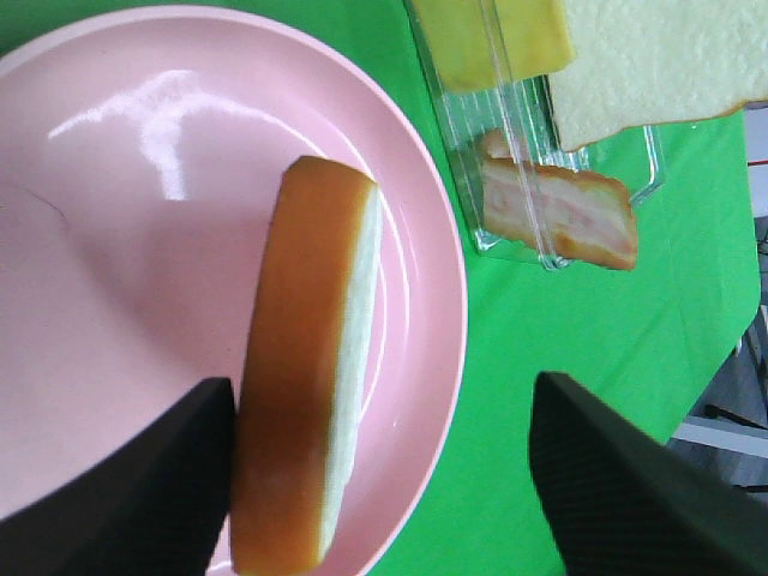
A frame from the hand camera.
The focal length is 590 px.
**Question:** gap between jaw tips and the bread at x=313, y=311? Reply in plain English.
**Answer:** About 0.033m from the bread at x=313, y=311.

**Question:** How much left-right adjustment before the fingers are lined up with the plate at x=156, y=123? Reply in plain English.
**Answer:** From here, 0.072m left.

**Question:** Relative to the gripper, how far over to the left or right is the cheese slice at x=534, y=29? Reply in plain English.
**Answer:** 0.062m right, roughly.

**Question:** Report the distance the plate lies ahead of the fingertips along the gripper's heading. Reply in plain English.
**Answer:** 0.096m from the fingertips.

